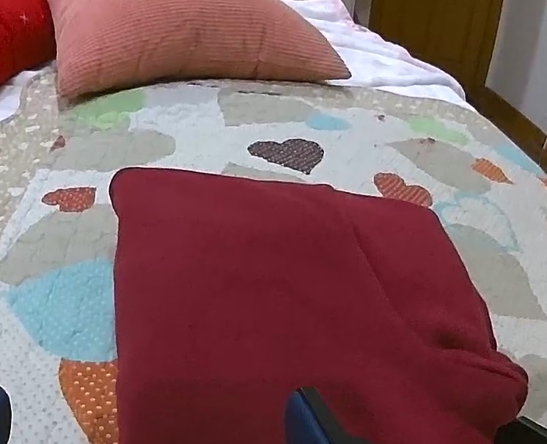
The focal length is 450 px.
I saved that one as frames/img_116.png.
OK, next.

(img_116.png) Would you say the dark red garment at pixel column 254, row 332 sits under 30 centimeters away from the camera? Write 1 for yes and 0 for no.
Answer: 1
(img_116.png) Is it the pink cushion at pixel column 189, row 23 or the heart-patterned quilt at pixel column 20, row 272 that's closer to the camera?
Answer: The heart-patterned quilt.
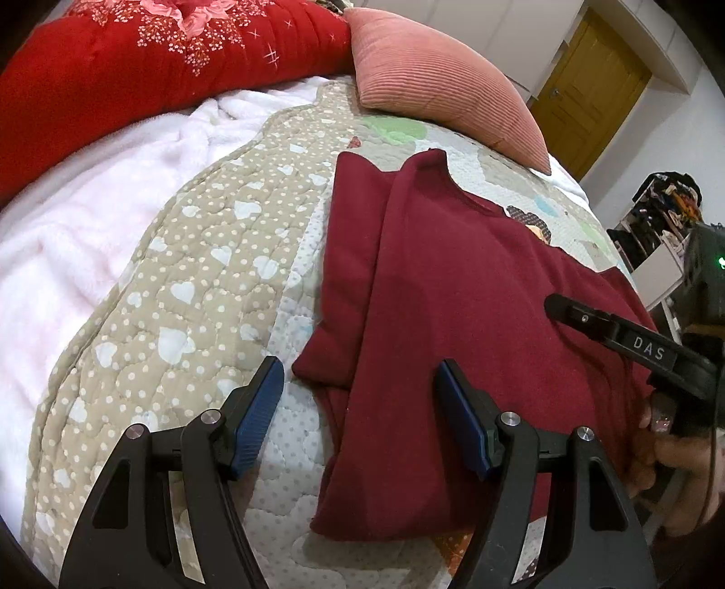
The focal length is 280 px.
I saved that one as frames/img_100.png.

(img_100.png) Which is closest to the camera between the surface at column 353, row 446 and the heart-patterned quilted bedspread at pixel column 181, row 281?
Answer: The surface at column 353, row 446.
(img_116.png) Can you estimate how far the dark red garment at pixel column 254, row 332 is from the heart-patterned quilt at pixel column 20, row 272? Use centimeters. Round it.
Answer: Approximately 17 centimeters.
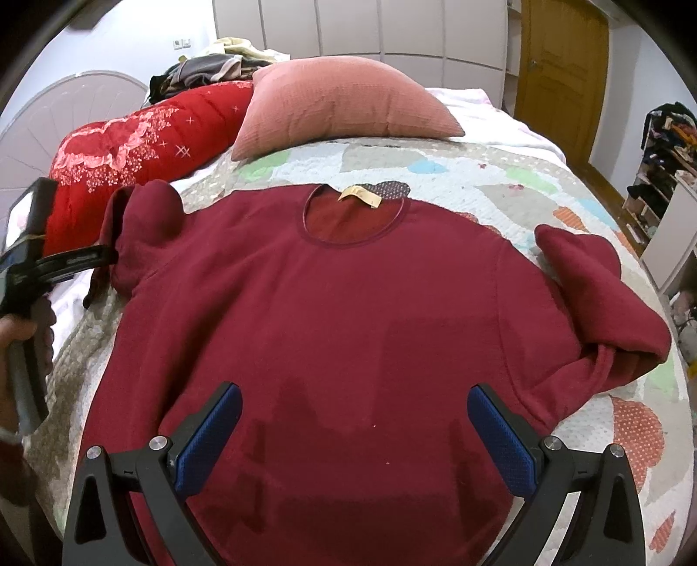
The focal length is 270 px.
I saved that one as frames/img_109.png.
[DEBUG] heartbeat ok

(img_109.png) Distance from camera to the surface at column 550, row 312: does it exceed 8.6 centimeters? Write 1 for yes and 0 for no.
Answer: 1
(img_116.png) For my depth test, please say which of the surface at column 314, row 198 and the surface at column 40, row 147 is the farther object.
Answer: The surface at column 40, row 147.
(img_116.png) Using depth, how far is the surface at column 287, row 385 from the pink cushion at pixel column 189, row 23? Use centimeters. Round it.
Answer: Approximately 48 centimeters.
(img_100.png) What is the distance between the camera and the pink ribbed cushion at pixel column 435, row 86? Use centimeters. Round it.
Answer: Approximately 29 centimeters.
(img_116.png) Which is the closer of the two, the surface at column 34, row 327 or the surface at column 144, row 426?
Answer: The surface at column 144, row 426.
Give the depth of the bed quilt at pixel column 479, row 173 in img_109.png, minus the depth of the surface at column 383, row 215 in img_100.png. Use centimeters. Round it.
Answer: 16 centimeters.
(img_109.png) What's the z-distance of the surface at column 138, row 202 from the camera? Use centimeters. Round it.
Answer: Approximately 23 centimeters.
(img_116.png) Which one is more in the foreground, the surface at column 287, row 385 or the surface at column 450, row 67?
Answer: The surface at column 287, row 385.
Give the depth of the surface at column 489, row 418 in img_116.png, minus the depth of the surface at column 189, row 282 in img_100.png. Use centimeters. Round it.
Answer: 4 centimeters.
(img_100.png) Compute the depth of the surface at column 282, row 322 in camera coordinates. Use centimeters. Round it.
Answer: Approximately 13 centimeters.
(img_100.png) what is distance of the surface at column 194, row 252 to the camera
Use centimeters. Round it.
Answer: Approximately 13 centimeters.
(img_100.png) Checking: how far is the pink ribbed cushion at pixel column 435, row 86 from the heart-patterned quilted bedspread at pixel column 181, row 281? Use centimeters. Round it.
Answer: Approximately 38 centimeters.
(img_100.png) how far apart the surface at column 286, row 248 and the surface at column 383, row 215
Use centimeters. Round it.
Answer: Approximately 6 centimeters.
